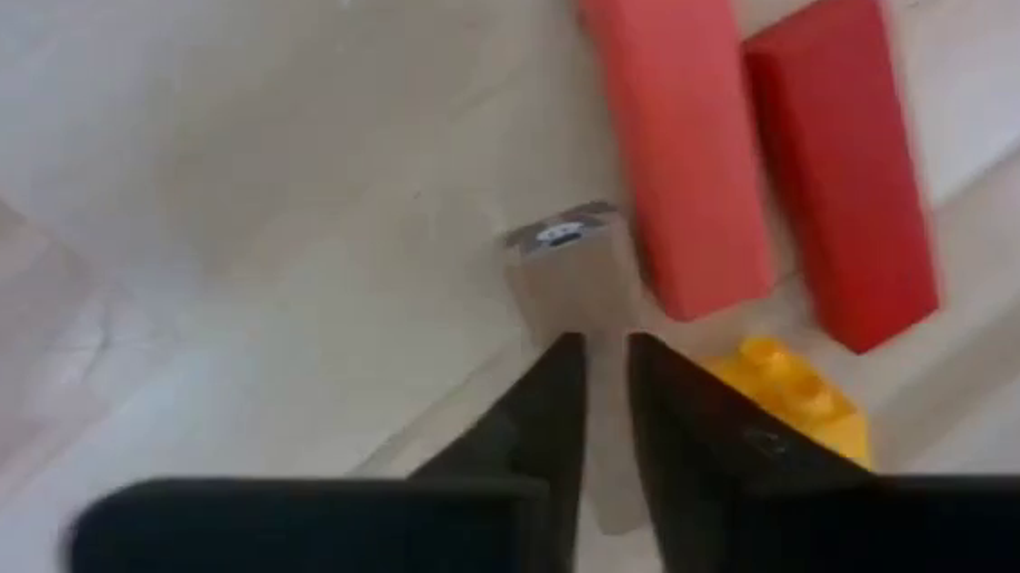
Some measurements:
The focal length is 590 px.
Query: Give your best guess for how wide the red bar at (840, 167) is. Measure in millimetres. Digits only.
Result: 28
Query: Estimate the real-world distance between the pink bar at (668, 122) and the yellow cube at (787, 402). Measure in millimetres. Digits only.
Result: 62
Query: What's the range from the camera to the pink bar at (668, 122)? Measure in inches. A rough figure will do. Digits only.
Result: 4
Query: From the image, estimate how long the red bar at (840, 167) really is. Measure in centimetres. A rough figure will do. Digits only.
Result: 8
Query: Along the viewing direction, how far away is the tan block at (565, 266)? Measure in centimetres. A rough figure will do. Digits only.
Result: 11
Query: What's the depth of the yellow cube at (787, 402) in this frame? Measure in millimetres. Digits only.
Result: 118
